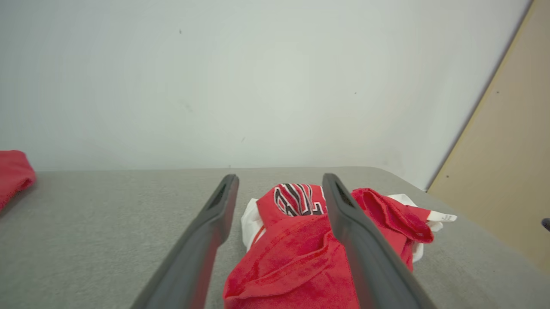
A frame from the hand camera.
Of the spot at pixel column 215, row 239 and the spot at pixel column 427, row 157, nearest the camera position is the spot at pixel column 215, row 239.
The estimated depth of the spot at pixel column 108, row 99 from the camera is 431 millimetres.
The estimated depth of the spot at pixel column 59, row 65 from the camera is 377 millimetres.
